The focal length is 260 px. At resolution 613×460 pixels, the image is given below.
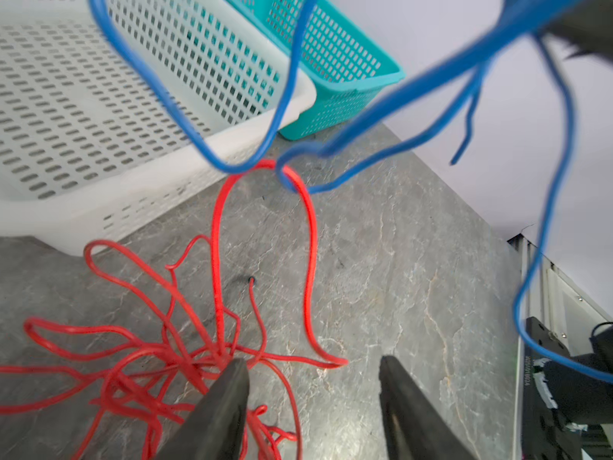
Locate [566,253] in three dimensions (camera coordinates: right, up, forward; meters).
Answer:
(0.522, -0.043, 0.512)

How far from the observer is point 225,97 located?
0.297m

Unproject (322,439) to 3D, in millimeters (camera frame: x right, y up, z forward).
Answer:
(12, -147, 196)

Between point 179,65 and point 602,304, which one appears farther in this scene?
point 602,304

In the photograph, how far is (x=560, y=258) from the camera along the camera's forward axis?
52.3cm

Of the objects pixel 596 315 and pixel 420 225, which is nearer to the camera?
pixel 420 225

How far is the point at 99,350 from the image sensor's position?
17.0 cm

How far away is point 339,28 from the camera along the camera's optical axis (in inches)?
18.00

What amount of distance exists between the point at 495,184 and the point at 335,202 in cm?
40.4

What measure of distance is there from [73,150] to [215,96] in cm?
14.8

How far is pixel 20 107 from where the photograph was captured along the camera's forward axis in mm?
225

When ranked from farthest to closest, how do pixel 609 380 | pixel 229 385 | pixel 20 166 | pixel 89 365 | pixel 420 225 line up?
pixel 420 225, pixel 609 380, pixel 20 166, pixel 89 365, pixel 229 385

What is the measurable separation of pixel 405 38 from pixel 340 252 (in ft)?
1.526

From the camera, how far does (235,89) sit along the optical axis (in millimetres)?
295

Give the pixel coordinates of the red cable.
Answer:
(215,255)

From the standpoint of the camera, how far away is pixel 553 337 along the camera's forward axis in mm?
374

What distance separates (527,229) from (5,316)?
2.448 feet

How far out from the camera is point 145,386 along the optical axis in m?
0.170
